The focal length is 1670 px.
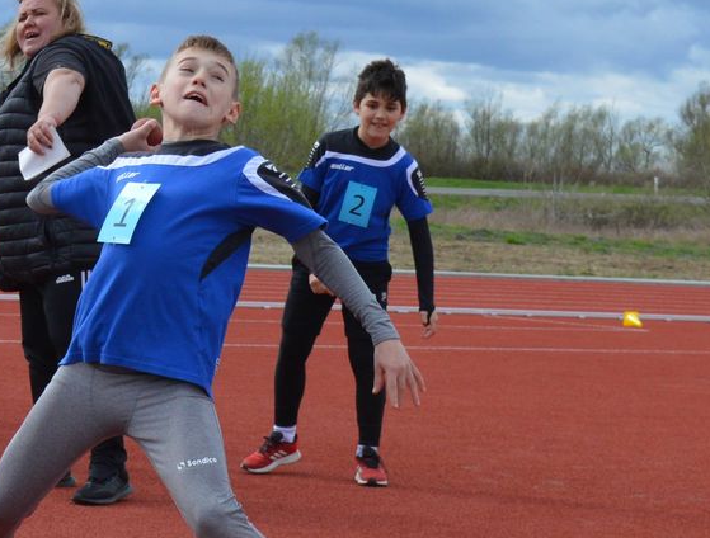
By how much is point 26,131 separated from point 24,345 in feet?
2.97

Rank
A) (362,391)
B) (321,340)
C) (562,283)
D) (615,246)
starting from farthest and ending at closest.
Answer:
(615,246), (562,283), (321,340), (362,391)

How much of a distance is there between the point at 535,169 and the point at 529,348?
64.3 m

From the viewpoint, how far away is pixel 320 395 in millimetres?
11828

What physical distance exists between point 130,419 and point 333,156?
12.7 feet

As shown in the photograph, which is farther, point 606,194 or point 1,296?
point 606,194

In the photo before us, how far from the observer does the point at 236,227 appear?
4.52 meters

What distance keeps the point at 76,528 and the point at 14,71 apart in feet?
7.29

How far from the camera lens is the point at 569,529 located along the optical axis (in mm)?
7320

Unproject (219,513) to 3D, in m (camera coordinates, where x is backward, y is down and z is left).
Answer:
(-4.30, 0.63, 0.35)

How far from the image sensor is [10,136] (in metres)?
6.84

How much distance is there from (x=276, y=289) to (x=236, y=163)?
1880 cm

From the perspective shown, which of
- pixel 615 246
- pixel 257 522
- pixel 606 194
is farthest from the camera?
pixel 606 194

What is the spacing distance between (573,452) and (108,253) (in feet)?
18.7

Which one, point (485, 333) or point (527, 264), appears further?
point (527, 264)

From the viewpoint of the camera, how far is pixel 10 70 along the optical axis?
7461 mm

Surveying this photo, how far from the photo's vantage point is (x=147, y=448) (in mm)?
4401

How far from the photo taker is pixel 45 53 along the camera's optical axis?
267 inches

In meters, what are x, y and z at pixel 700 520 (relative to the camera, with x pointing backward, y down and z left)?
(-7.70, 1.14, -1.55)

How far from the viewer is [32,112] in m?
6.83

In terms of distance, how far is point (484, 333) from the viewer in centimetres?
1834

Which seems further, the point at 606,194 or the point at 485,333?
the point at 606,194

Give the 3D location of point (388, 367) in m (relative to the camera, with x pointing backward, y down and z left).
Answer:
(-4.30, 0.25, -0.08)
